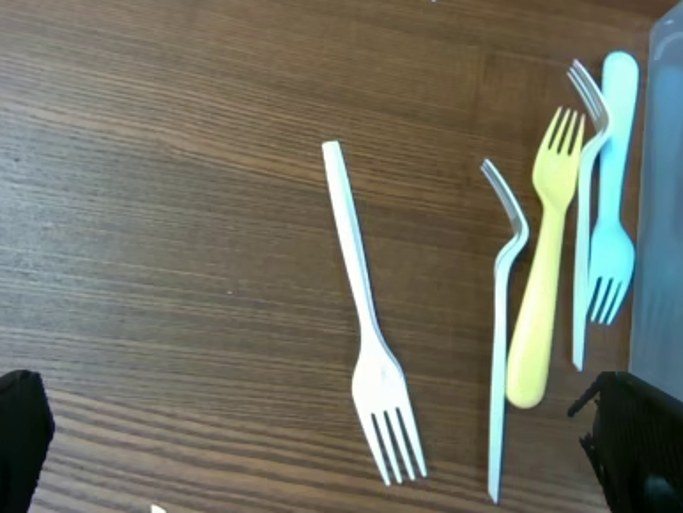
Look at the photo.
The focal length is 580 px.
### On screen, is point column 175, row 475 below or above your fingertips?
below

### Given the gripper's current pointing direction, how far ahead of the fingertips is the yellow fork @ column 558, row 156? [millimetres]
approx. 224 millimetres

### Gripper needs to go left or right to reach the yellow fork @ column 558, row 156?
right

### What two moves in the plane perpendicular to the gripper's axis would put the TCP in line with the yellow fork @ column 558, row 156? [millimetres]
129 millimetres right; 48 millimetres down

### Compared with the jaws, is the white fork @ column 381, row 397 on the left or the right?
right

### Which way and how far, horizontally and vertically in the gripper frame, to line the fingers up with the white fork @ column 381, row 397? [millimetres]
28 millimetres right; 138 millimetres down

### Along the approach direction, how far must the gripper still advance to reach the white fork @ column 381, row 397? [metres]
approx. 0.136 metres

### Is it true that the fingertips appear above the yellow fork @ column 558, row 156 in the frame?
no

